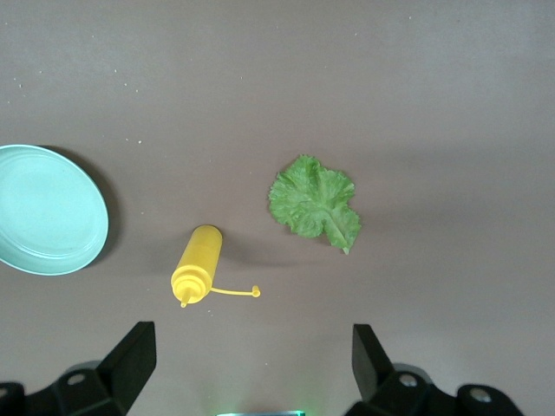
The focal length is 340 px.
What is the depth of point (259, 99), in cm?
45.8
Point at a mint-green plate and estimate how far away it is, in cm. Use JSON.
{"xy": [53, 207], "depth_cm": 49.6}
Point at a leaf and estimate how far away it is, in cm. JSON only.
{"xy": [310, 194], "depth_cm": 49.4}
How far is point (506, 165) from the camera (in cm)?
49.8
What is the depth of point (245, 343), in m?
0.597
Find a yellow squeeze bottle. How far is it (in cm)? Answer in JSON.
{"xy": [193, 275], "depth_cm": 38.0}
